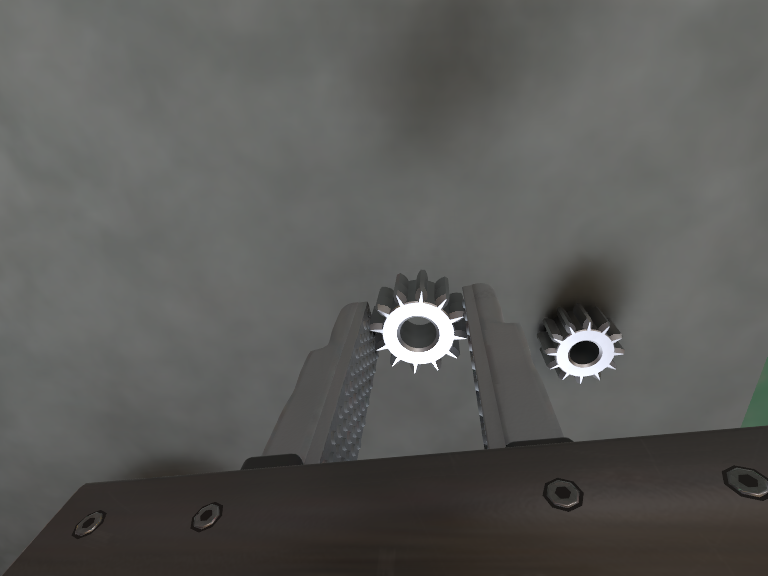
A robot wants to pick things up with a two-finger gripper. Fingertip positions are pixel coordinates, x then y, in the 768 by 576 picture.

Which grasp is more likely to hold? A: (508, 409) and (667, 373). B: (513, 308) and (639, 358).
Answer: B

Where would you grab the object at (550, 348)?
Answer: [[520, 361], [635, 309]]

